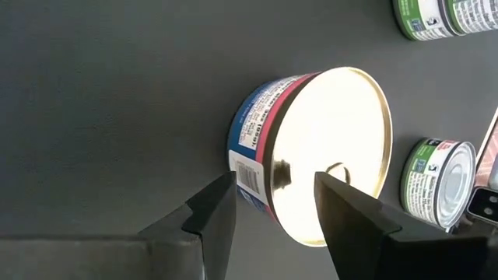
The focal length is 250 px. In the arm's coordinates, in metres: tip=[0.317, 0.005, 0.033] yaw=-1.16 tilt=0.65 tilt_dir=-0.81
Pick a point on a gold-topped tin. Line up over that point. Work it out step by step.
Gold-topped tin: pixel (323, 155)
Where the gripper would land: (274, 186)
Gap right in the image ≈ 0.025 m
Gap up in the image ≈ 0.012 m
Image right, in the arm's axes = (cos(yaw), sin(yaw)) = (cos(-1.16), sin(-1.16)) = (0.399, -0.917)
Image up, in the arm's axes = (-sin(yaw), cos(yaw)) = (0.917, 0.399)
Move = gap right · image right + gap up · image up = 0.025 · (0.399, -0.917) + 0.012 · (0.917, 0.399) = (0.021, -0.018) m
Target = tip + move = (0.317, 0.005) + (0.021, -0.018) = (0.338, -0.013) m
Length of the move = √(0.021² + (-0.018)²) = 0.028 m
Lined up already (within 0.02 m)? 0.028 ≥ 0.02, so no
